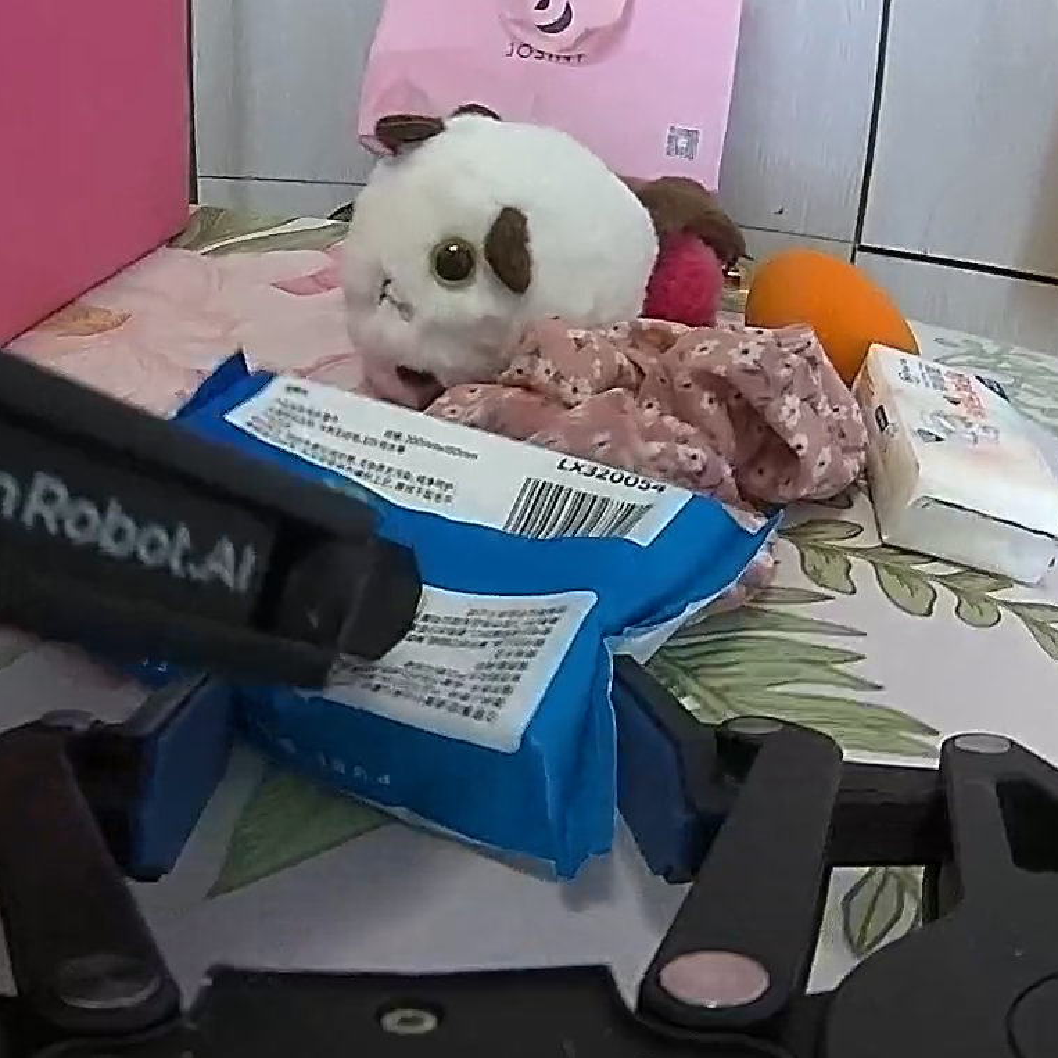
the white round plush at x=425, y=333 measured length (centimeters) = 7.8
camera depth of the white round plush at x=425, y=333 (centimeters) = 24.2
point-to-point distance the white round plush at x=425, y=333–the orange plush at x=817, y=289 (centimeters) = 12.1
the orange plush at x=817, y=289 compared to the blue wipes pack at x=555, y=565, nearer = blue wipes pack
